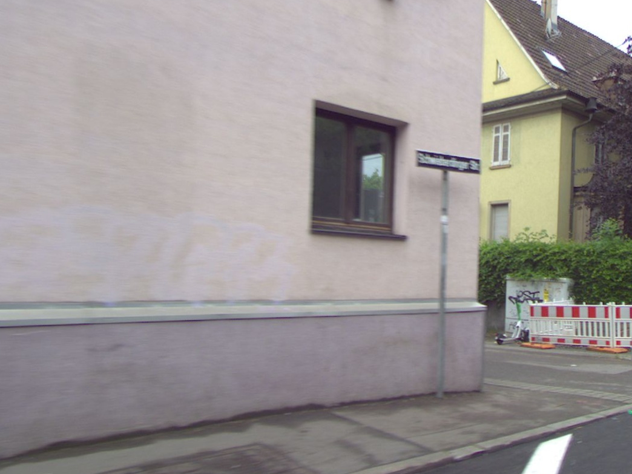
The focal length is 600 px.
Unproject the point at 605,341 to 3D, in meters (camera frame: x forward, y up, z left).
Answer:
(12.90, -2.27, -6.58)

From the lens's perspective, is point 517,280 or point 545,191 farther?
point 545,191

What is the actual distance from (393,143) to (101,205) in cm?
362

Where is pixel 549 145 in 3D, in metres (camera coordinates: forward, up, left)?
(21.57, 3.26, -8.67)

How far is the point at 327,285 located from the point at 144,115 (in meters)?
2.47

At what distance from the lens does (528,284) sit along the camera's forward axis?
16.5 meters

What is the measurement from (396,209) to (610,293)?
10252 mm

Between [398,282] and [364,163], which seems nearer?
[398,282]

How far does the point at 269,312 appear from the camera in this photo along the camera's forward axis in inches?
237

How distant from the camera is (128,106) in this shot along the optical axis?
549 centimetres

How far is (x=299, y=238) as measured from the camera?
644 centimetres

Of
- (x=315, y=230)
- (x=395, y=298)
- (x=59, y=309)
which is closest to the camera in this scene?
(x=59, y=309)

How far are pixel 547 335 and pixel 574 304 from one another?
3.40 feet

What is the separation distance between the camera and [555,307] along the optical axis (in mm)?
13883

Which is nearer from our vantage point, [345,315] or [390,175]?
[345,315]

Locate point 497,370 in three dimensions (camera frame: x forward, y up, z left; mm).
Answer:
(10115, -2232, -3183)

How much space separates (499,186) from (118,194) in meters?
20.2

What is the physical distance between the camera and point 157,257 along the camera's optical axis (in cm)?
559

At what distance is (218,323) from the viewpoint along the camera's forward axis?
573cm

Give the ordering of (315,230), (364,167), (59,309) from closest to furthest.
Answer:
(59,309) → (315,230) → (364,167)

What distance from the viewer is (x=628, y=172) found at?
16878 mm

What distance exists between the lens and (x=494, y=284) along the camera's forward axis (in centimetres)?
1770

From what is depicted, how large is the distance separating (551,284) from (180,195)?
12818mm
